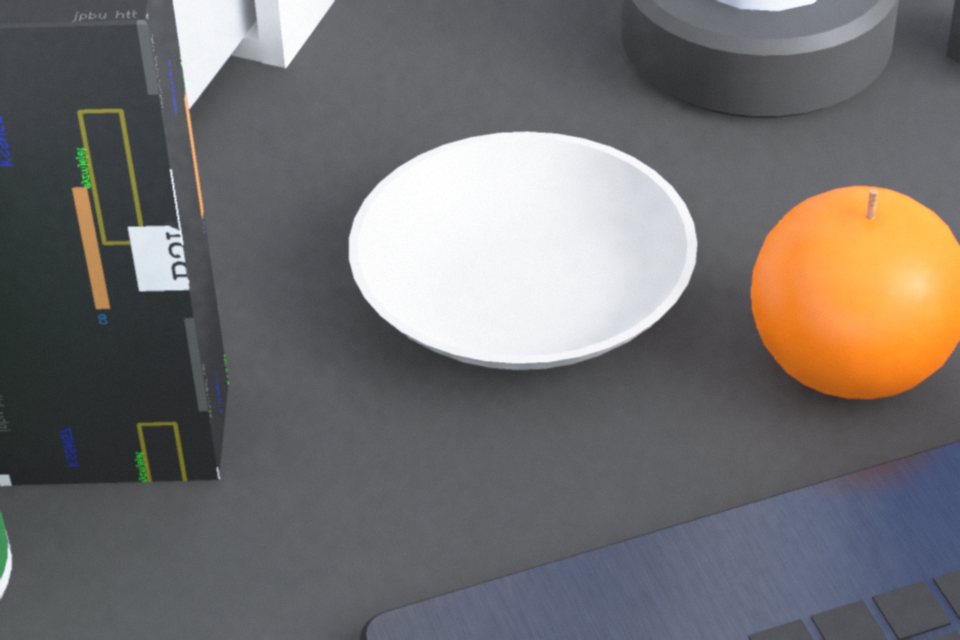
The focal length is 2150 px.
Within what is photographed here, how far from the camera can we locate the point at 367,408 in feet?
2.221

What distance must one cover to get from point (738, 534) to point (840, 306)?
7.4 cm

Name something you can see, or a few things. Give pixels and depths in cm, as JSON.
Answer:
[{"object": "bowl", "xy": [522, 249], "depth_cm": 72.4}]

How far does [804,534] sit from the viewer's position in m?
0.620

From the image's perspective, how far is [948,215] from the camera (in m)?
0.738

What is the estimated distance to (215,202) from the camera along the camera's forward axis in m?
0.751

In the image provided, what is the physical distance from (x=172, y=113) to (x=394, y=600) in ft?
0.506

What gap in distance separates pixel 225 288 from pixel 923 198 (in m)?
0.242

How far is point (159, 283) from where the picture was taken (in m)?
0.599

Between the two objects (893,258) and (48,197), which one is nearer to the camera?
(48,197)

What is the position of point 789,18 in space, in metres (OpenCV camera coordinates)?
(0.110, -0.107, 0.763)

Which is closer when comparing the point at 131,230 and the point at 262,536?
the point at 131,230

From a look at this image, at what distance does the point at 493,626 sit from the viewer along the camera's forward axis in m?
0.598

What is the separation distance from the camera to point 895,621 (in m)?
0.595

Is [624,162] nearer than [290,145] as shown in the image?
Yes

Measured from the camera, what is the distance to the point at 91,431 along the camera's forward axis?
2.099ft

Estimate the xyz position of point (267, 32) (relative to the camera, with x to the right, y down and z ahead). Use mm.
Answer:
(-79, -107, 799)

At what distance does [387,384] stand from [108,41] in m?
0.181
